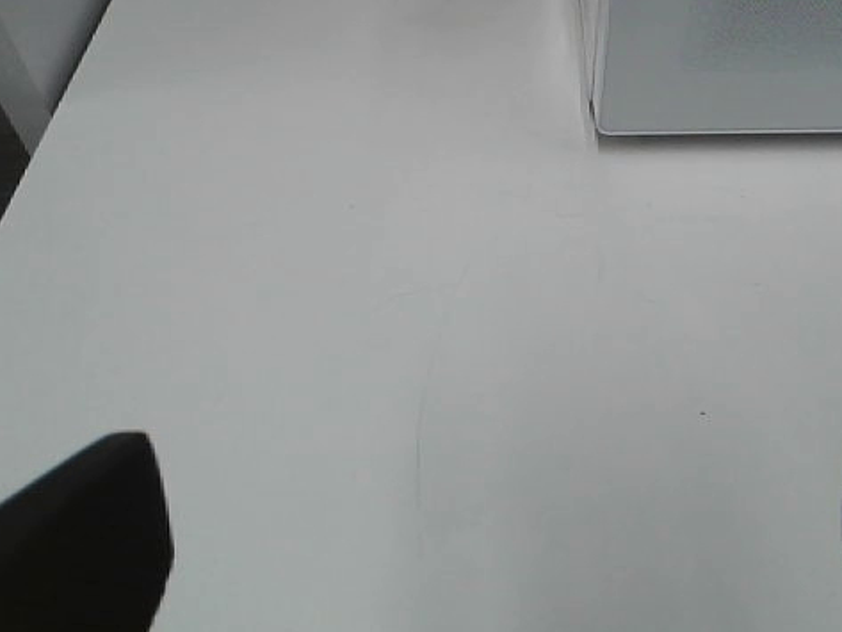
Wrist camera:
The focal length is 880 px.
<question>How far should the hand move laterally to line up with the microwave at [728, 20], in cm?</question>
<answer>Right: 12.2 cm.</answer>
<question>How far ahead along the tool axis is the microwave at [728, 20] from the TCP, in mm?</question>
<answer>About 389 mm.</answer>
